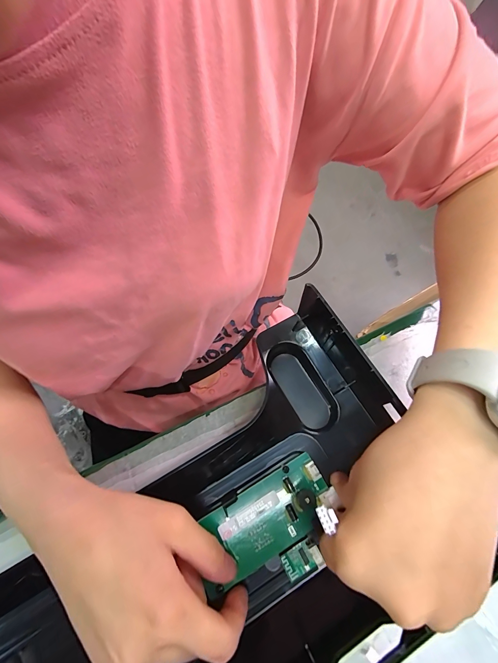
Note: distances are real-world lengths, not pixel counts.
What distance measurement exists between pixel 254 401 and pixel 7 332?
0.185 m

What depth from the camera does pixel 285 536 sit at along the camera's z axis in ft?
0.705

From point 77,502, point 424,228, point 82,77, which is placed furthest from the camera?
point 424,228

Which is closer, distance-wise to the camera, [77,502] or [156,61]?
[156,61]

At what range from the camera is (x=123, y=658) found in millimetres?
149

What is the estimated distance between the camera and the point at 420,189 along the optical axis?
0.232 metres

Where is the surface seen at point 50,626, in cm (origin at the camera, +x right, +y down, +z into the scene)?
(-13.7, 20.3, 20.5)

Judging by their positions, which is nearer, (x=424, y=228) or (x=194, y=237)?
(x=194, y=237)

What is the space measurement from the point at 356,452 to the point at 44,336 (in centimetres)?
23.9

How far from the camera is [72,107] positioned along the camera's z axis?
0.128 meters

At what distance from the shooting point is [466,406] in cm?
14.5

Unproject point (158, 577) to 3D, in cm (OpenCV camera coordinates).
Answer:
(-4.9, 13.3, 16.1)

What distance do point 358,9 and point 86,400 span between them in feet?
1.406

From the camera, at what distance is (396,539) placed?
0.133 m

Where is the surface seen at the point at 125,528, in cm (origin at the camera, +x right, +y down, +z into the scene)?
(-7.1, 11.3, 17.1)

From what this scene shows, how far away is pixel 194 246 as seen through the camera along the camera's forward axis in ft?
0.625

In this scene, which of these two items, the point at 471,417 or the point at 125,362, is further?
the point at 125,362

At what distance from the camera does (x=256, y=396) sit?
0.874ft

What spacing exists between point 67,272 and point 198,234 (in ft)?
0.264

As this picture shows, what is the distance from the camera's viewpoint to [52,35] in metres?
0.109

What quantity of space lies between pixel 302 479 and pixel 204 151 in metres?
0.228

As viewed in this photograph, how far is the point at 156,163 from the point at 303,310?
15.0 cm

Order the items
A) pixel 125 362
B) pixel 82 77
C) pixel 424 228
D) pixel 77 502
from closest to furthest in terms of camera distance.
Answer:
pixel 82 77 < pixel 77 502 < pixel 125 362 < pixel 424 228
